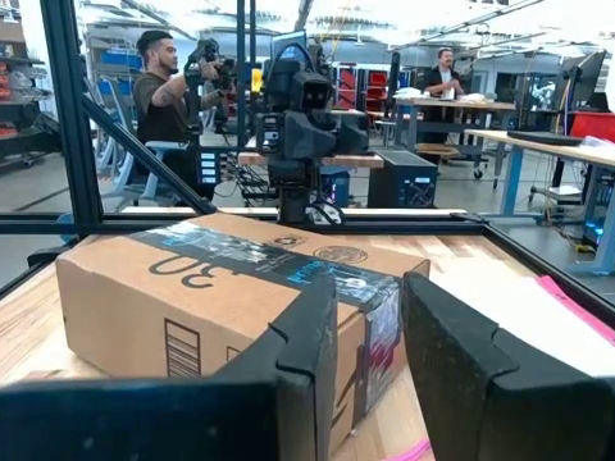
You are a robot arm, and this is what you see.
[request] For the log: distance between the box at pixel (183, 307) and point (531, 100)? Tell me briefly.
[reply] That's roughly 4.93m.
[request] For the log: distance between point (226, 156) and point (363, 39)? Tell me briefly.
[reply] That's roughly 2.65m.
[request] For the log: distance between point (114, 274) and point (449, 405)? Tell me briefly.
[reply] That's roughly 0.34m.
